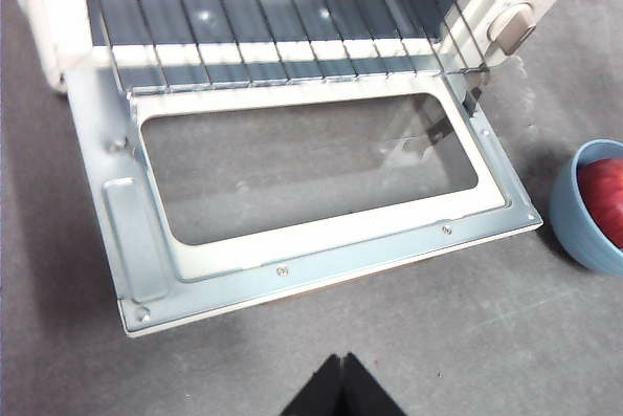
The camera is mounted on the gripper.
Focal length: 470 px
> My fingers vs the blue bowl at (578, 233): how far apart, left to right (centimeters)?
Looks like 18.1 cm to the right.
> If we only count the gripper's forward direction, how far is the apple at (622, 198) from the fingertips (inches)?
Roughly 10.1 in.
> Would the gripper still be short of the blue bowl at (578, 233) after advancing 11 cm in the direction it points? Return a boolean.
true
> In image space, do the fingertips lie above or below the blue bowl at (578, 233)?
The fingertips appear below the blue bowl at (578, 233) in the picture.
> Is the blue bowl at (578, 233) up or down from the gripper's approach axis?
Shift down.
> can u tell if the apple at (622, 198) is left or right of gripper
I'd say right.
